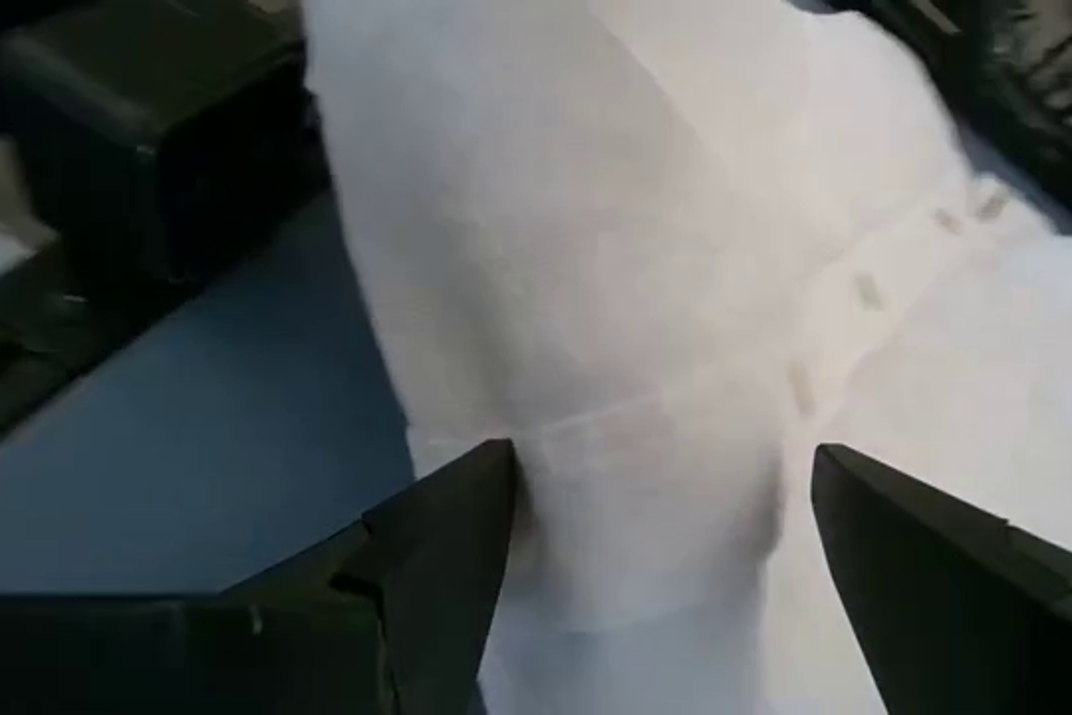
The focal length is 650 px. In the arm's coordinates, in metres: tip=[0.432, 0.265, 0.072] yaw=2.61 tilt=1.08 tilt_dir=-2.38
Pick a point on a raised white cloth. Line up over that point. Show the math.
Raised white cloth: at (638, 358)
Going straight down, the gripper lands at: (647, 479)
Error right in the image ≈ -0.007 m
Error up in the image ≈ 0.017 m
Image right, in the arm's axes = (cos(yaw), sin(yaw)) = (cos(2.61), sin(2.61)) = (-0.862, 0.507)
Image up, in the arm's axes = (-sin(yaw), cos(yaw)) = (-0.507, -0.862)
Move = error right × image right + error up × image up = -0.007 × (-0.862, 0.507) + 0.017 × (-0.507, -0.862) = (-0.003, -0.018) m
New position = tip + move = (0.432, 0.265) + (-0.003, -0.018) = (0.429, 0.247) m
Length of the move = √((-0.003)² + (-0.018)²) = 0.018 m
Lined up to begin with (within 0.02 m)? 0.018 < 0.02, so yes
